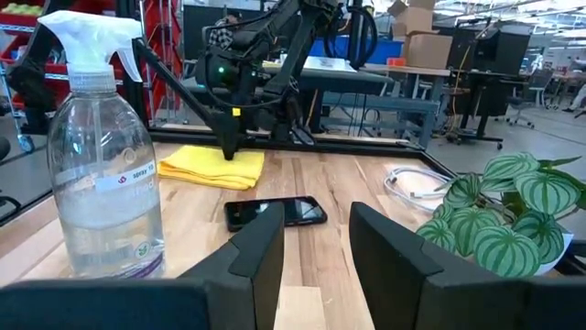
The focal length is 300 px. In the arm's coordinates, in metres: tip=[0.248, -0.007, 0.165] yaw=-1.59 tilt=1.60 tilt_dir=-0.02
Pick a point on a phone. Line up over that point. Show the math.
Phone: pixel (304, 211)
Spot straight below the gripper: below the picture
Offset right in the picture ~ 0.027 m
Offset up in the picture ~ 0.315 m
Picture right, in the arm's axes = (cos(yaw), sin(yaw)) = (cos(-1.59), sin(-1.59)) = (-0.019, -1.000)
Picture up, in the arm's axes = (-sin(yaw), cos(yaw)) = (1.000, -0.019)
Move = offset right * picture right + offset up * picture up = 0.027 * (-0.019, -1.000) + 0.315 * (1.000, -0.019) = (0.314, -0.033) m
Goal = tip + move = (0.248, -0.007) + (0.314, -0.033) = (0.562, -0.040) m
Length of the move = sqrt(0.314**2 + (-0.033)**2) = 0.316 m
Lined up to begin with (within 0.02 m)? 0.316 >= 0.02, so no
